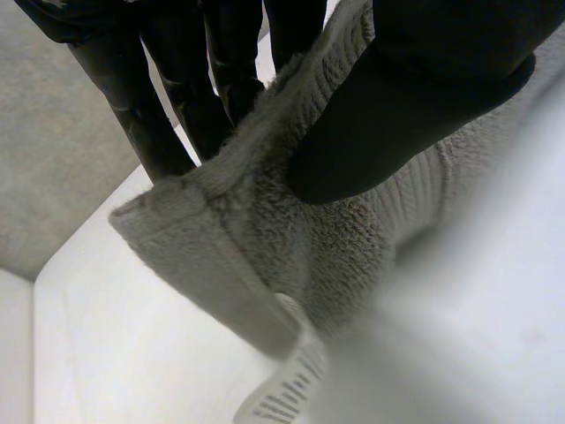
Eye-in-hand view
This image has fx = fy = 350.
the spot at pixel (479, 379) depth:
18.1 centimetres
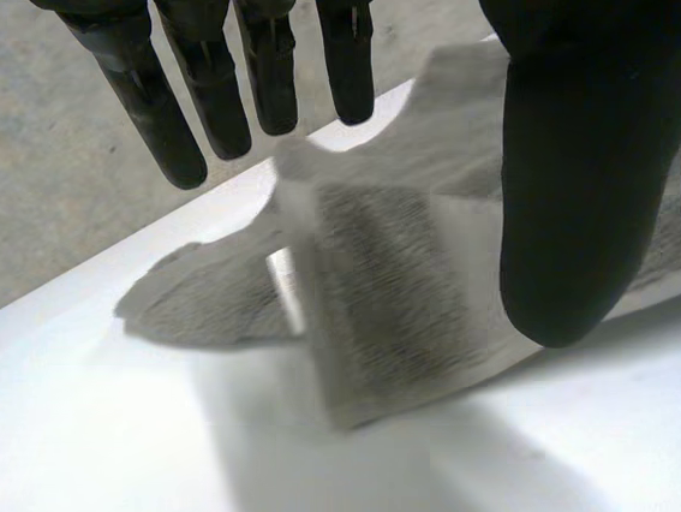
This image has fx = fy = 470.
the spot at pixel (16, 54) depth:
51.5 centimetres
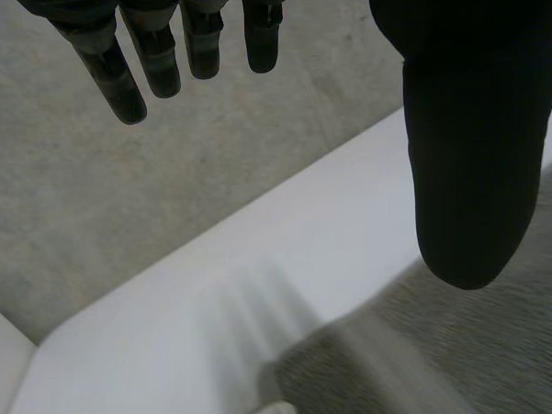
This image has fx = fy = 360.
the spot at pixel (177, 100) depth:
52.4 centimetres
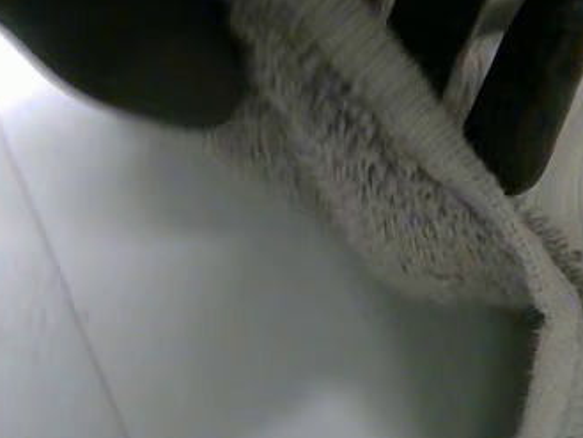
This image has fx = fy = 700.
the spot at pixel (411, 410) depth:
14.6 centimetres
